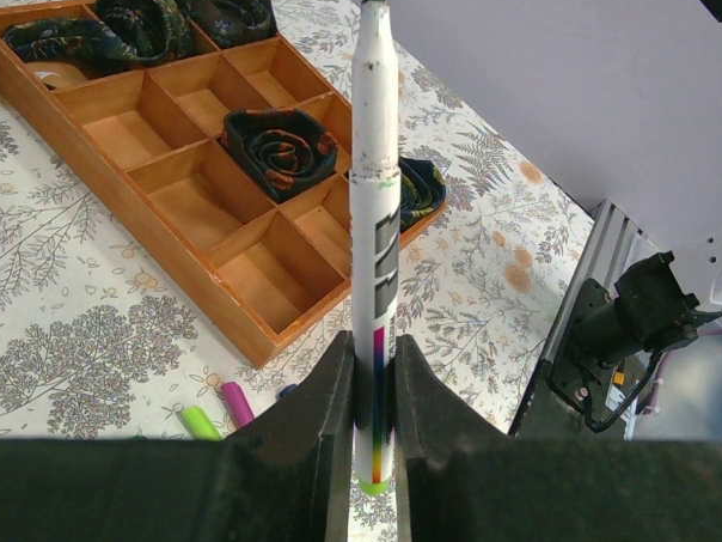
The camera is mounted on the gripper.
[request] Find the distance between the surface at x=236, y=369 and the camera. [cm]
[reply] about 39.7cm
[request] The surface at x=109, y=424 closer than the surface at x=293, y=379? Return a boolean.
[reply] true
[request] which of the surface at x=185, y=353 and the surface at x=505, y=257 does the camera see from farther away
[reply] the surface at x=505, y=257
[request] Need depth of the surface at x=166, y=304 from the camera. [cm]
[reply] about 39.9cm
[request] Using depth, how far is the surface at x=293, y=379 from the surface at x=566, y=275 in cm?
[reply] about 40.8cm
